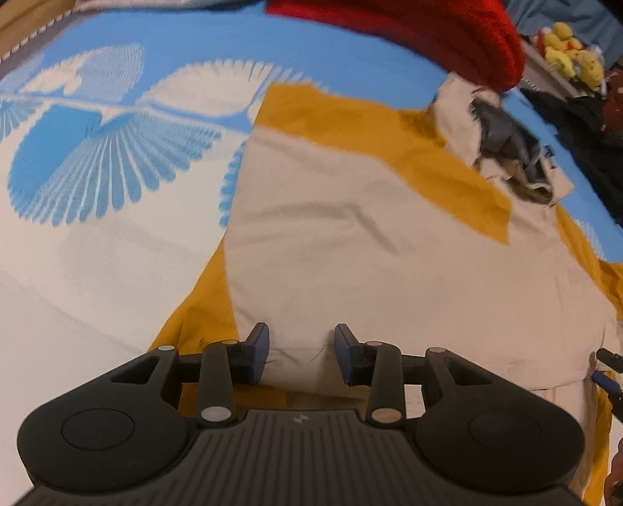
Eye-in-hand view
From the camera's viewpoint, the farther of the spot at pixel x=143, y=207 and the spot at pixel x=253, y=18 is the spot at pixel x=253, y=18.
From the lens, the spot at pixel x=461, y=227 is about 22.8 cm away.
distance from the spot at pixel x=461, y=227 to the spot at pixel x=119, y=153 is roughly 32.0 cm
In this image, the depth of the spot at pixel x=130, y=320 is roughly 16.5 cm.
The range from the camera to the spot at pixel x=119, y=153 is 21.7 cm.
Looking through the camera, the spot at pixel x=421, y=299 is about 18.9 cm away.
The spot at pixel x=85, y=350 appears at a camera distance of 14.8 cm.
